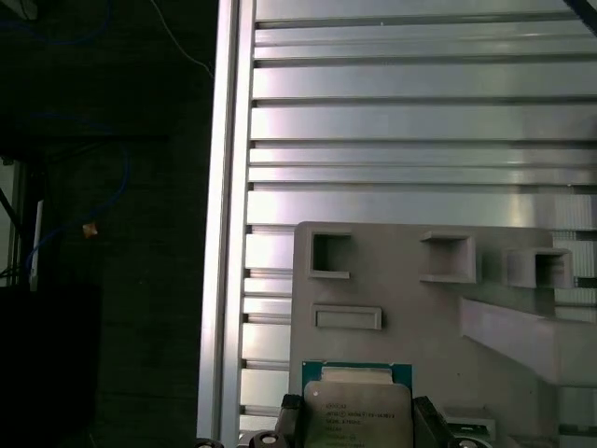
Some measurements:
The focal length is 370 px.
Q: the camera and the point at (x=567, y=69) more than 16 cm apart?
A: yes
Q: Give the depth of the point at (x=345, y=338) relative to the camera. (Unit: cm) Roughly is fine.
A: 31 cm
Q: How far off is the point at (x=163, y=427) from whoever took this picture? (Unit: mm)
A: 1038 mm
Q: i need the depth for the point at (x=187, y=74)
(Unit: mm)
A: 1148 mm
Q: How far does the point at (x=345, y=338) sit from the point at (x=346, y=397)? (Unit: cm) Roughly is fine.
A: 19 cm
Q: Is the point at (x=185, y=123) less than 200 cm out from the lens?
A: yes
